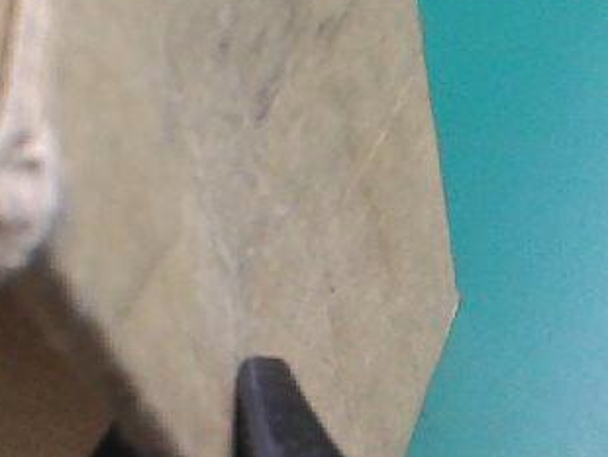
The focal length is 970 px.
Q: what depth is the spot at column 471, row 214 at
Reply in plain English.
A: 24.4 cm.
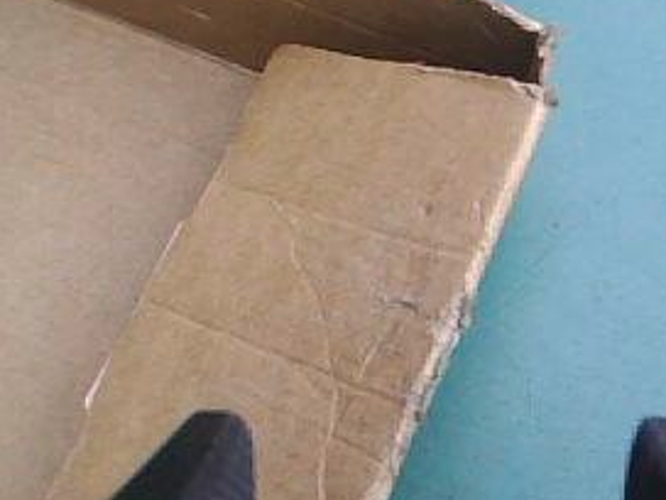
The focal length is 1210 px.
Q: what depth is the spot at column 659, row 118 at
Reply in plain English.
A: 39.6 cm.
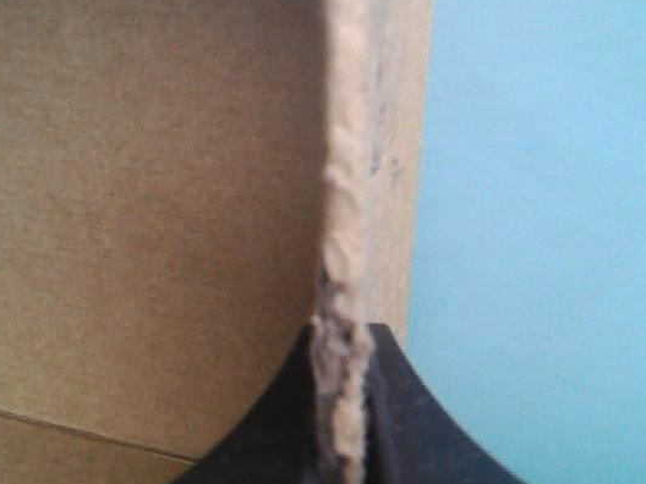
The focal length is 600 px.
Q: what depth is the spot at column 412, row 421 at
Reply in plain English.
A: 8.5 cm.
